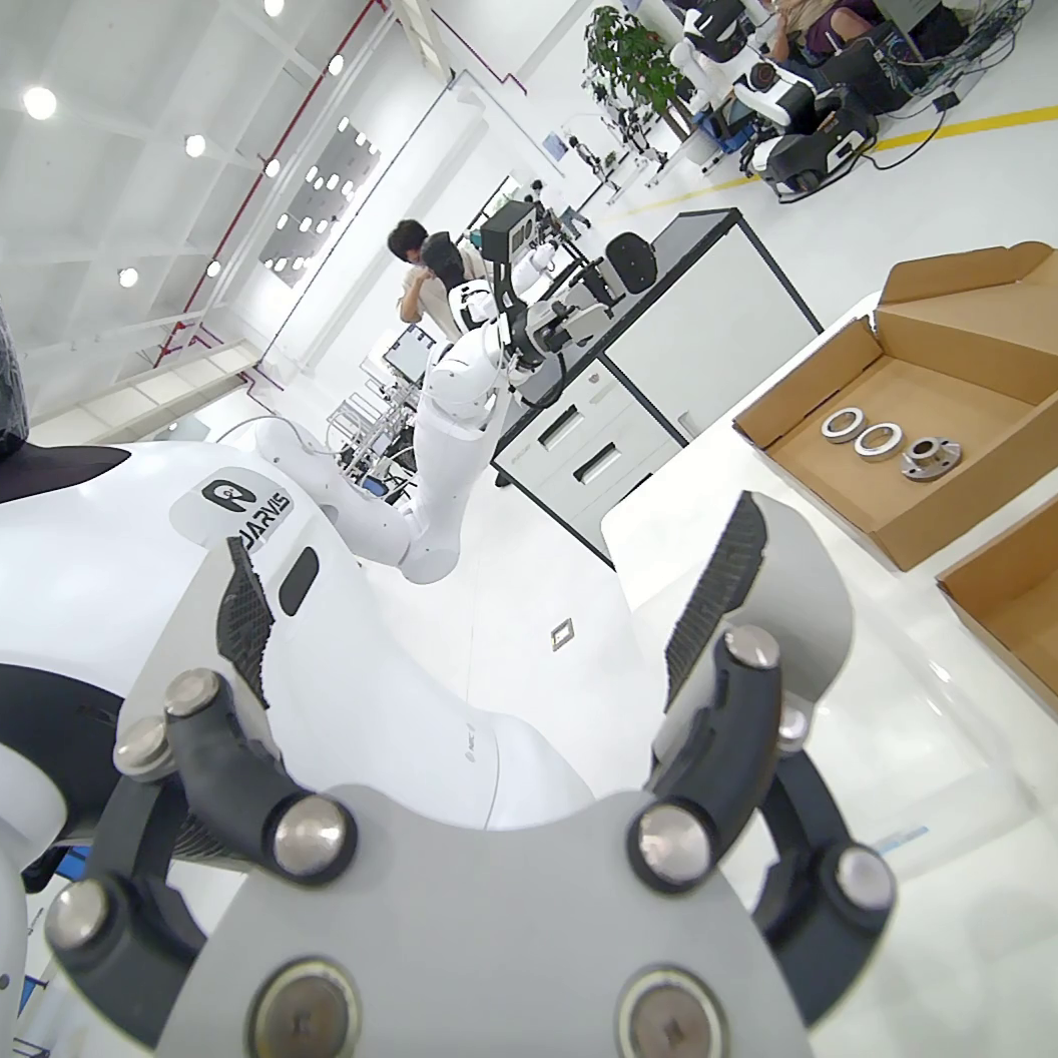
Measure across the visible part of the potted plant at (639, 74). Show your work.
True size: about 45.5 cm
Endpoints: (625, 97), (662, 39)
Apparent size = sqrt((662 - 625)^2 + (97 - 39)^2) = 69 px
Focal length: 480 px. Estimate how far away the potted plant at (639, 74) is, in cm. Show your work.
Distance = focal length * true size / apparent size = 480 * 45.5 / 69 = 316.5 cm
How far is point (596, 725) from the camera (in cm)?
160.0
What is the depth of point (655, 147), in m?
4.031
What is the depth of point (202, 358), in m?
5.380
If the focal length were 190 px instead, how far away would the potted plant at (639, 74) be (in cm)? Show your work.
Distance = focal length * true size / apparent size = 190 * 45.5 / 69 = 125.3 cm
